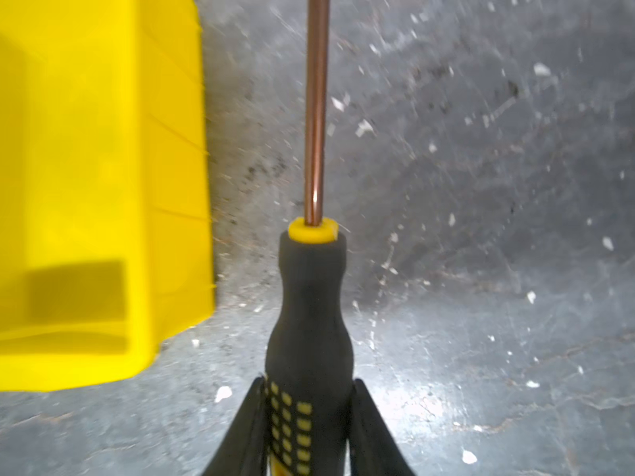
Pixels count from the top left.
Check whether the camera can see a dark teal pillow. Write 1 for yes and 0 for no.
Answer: 0
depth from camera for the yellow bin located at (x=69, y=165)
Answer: about 209 mm
